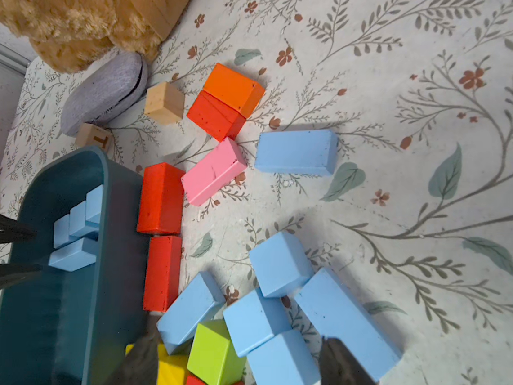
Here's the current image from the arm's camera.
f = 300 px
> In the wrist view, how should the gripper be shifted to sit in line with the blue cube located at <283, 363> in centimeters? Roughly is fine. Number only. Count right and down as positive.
+2, +8
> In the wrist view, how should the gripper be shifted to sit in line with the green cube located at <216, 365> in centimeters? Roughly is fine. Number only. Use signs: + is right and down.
-2, +10
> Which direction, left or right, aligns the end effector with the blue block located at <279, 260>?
right
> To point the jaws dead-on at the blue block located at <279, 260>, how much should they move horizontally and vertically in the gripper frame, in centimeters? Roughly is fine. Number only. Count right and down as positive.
+3, +4
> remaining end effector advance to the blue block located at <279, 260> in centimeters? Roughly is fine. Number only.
9
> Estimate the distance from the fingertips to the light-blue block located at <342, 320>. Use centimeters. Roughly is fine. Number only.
11
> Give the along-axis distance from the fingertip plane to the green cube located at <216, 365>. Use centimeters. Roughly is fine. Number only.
7
